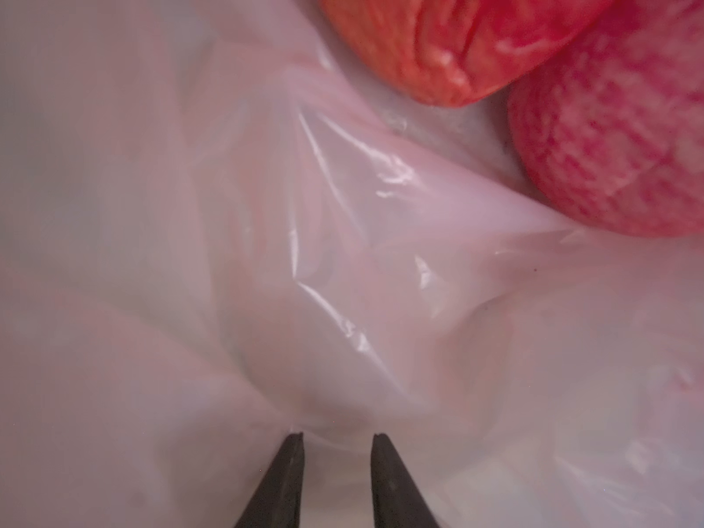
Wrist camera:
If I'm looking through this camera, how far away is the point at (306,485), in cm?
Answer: Maybe 9.5cm.
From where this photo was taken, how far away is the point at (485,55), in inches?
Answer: Close to 2.5in.
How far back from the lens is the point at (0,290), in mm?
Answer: Its depth is about 70mm.
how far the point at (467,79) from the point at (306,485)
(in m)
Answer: Just about 0.118m.
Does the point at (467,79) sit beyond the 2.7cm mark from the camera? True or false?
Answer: True.
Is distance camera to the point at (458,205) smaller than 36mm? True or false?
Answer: False.
